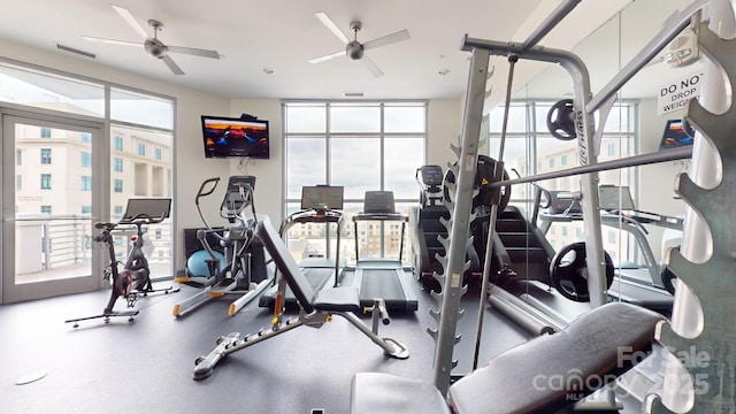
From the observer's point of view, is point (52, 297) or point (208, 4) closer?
point (208, 4)

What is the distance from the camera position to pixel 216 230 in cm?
445

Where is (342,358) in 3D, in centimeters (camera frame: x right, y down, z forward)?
(-22, 129, 237)

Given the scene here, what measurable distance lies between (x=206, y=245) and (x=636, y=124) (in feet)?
15.6

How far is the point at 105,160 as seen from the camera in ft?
14.5

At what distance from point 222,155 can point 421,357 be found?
5.05 meters

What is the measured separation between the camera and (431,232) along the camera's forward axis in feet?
15.5

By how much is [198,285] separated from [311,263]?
179 cm

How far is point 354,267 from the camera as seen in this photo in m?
5.08

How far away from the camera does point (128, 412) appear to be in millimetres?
1782

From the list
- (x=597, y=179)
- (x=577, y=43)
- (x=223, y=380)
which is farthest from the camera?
(x=577, y=43)

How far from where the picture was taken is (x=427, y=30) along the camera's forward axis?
11.7 ft

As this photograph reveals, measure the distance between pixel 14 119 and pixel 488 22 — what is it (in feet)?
21.1

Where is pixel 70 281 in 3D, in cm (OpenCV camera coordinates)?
(-444, 111, 415)

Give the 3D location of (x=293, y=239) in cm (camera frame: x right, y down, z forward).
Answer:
(-161, 71, 603)

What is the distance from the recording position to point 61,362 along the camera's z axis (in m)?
2.34

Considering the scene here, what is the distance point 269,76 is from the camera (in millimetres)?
4832

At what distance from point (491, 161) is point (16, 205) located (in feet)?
19.7

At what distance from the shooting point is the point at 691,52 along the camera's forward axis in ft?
5.31

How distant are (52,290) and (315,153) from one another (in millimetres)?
4636

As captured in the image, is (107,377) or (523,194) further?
(523,194)

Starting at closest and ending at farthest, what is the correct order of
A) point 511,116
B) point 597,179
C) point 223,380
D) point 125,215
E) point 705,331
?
point 705,331 → point 597,179 → point 223,380 → point 125,215 → point 511,116
